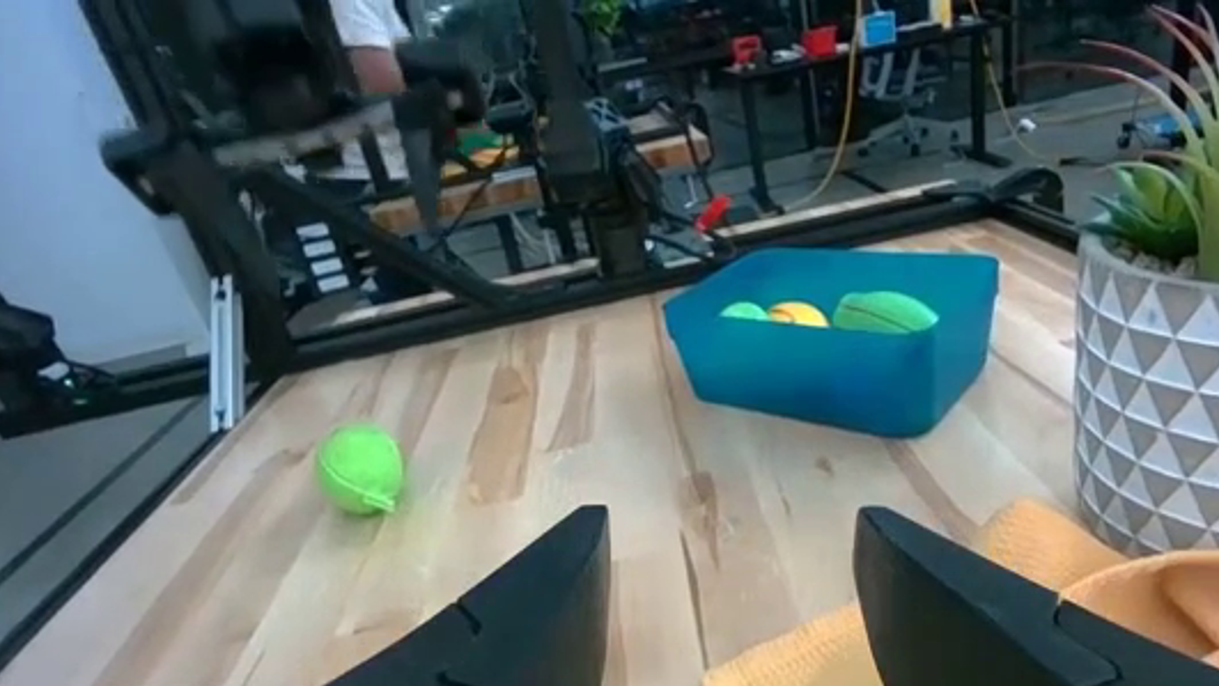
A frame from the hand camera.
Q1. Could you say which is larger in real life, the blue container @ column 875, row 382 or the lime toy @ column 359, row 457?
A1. blue container

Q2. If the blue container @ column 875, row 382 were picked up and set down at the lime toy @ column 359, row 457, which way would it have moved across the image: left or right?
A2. left

